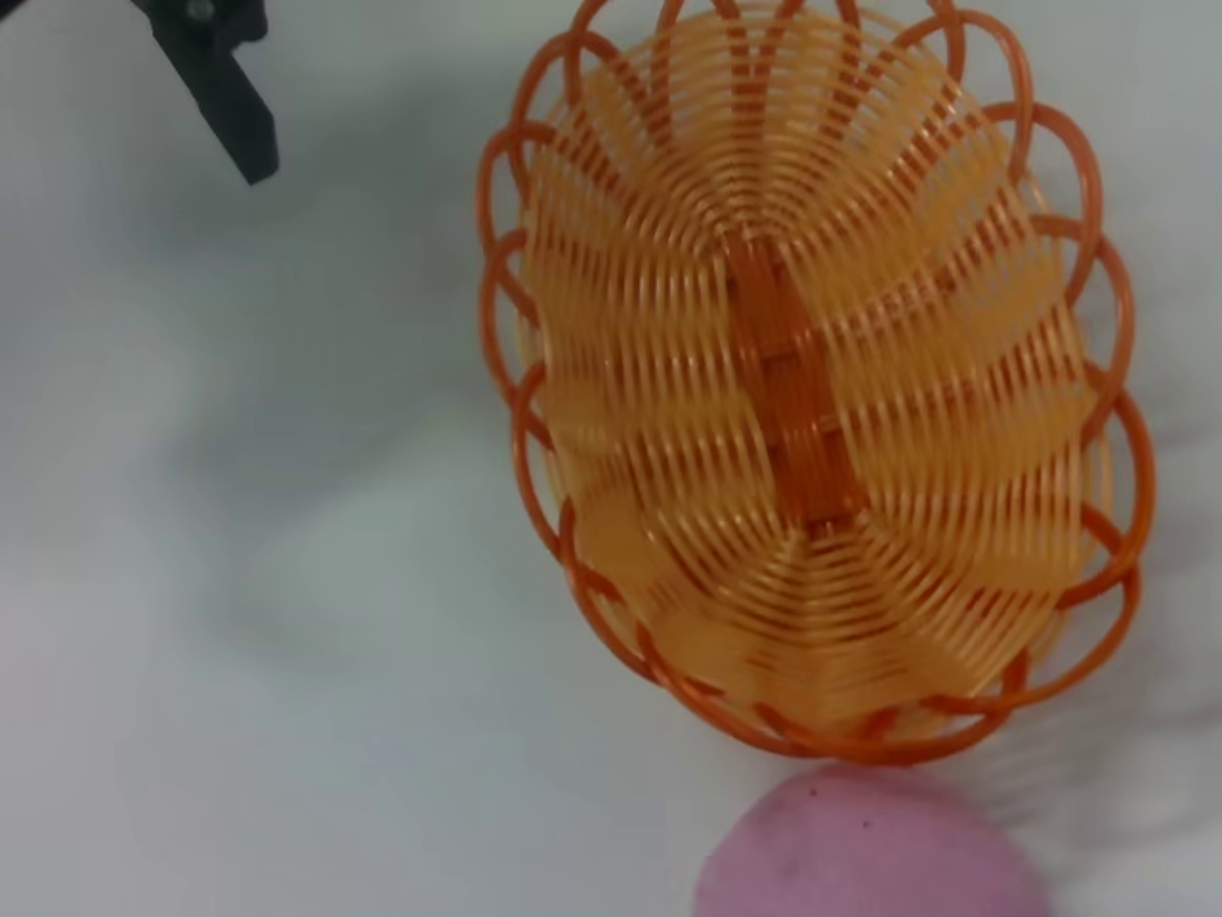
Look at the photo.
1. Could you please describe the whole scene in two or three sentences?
An oval woven basket in orange and yellow tones, with a looped rim, sits empty on a pale surface. A rounded pink object is partly visible below it at the bottom edge of the photo. A dark gripper part reaches in from the top left corner.
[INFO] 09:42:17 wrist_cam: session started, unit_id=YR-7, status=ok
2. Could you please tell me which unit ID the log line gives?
The unit ID in the log line is YR-7.
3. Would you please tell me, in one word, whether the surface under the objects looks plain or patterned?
Plain
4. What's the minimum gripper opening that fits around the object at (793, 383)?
about 19 millimeters
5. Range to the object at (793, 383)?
about 259 millimeters
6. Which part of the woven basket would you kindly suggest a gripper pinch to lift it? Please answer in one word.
Rim
